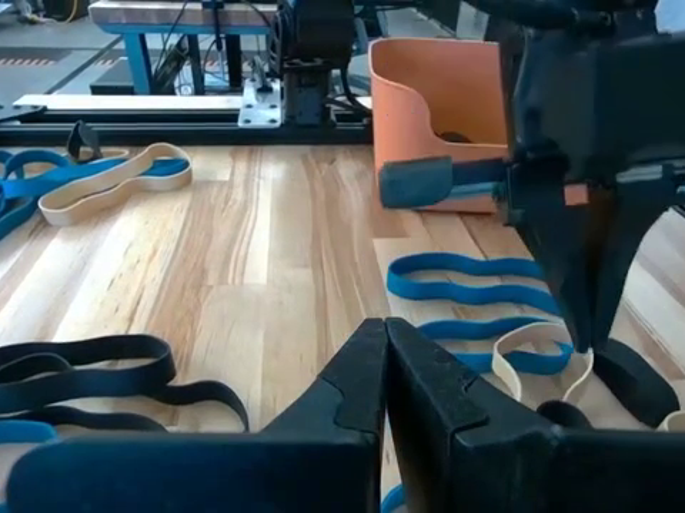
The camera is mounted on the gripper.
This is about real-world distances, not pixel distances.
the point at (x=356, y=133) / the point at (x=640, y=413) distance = 16.2 in
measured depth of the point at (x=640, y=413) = 10.0 in
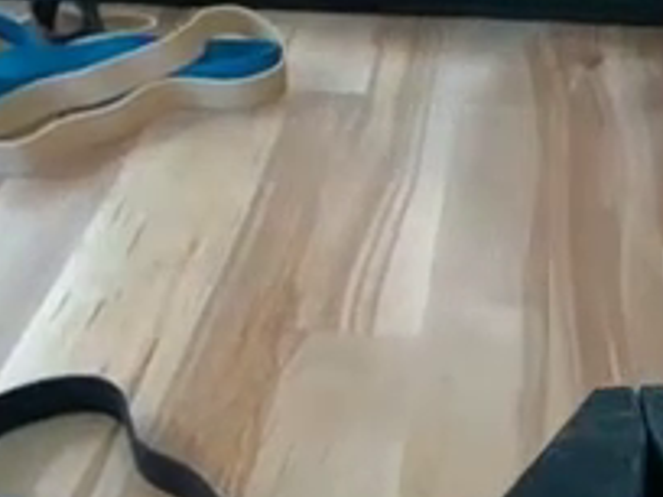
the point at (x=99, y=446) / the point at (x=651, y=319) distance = 7.3 in
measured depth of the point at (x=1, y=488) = 12.8 in
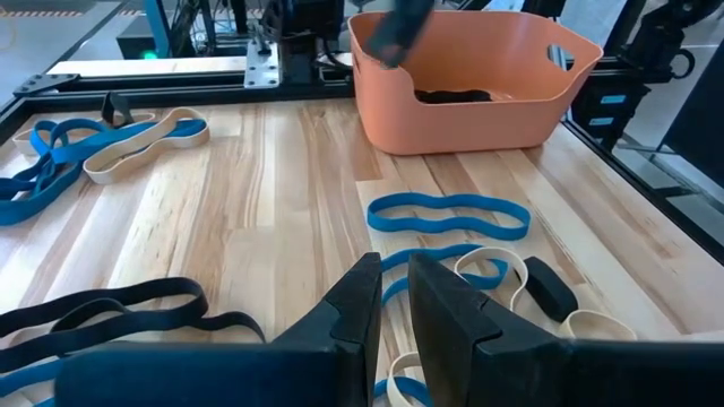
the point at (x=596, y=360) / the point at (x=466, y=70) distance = 22.4 in
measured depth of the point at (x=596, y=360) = 1.4 in
